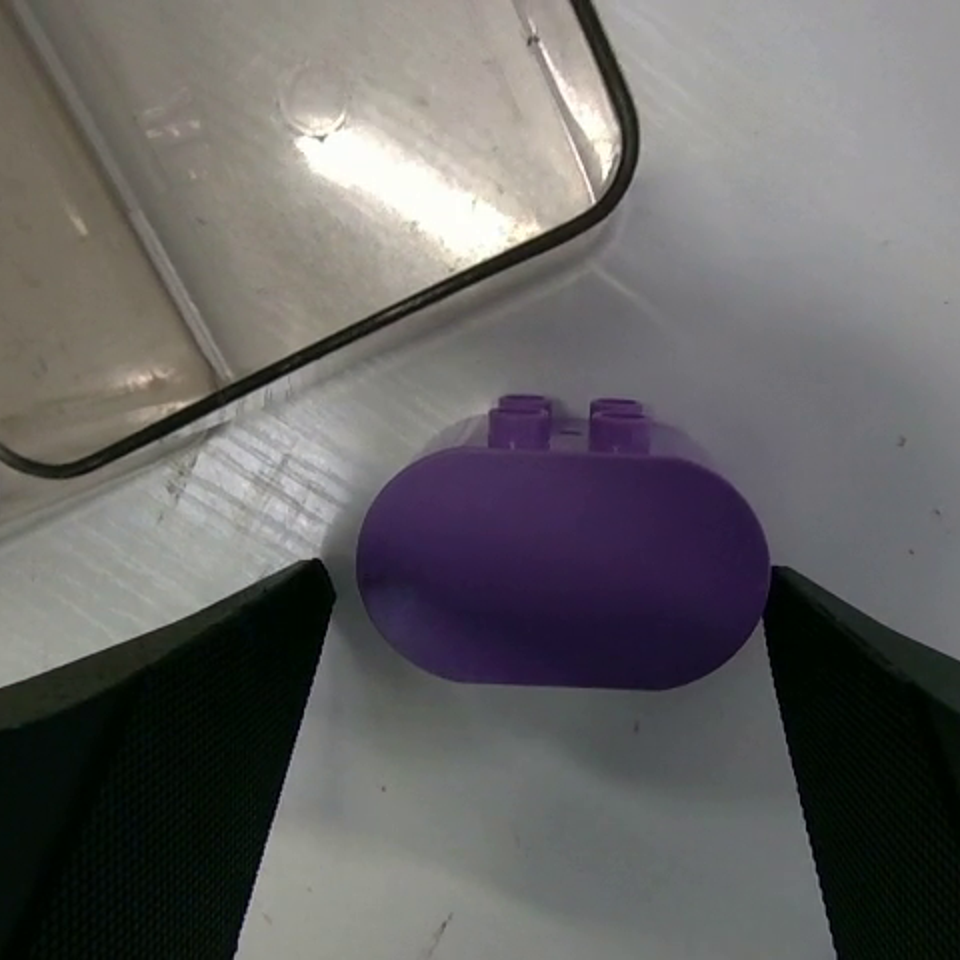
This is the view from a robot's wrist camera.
Operator: What width must the gripper clear to close on the purple eight-stud plastic brick?
A: 6.1 cm
B: 3.7 cm
Robot: A
Operator: Let me know the depth of the purple eight-stud plastic brick.
A: 5.8 cm
B: 11.6 cm
Robot: B
